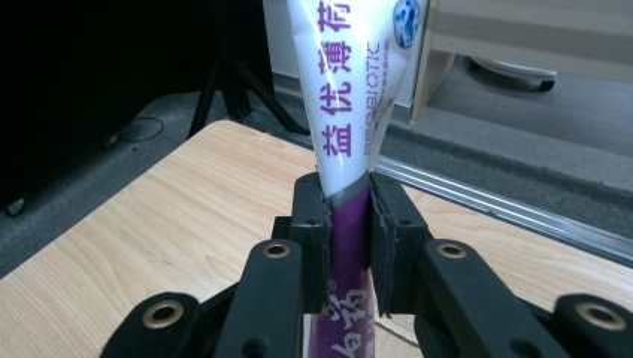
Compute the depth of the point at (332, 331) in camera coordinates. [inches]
3.6 in.
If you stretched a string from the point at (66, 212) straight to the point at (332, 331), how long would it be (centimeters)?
145.2 cm.
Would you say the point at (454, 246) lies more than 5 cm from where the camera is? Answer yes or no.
Yes.
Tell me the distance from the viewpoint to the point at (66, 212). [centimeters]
119.9 cm.
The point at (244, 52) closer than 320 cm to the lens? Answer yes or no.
Yes.
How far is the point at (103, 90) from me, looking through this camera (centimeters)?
123.6 cm.
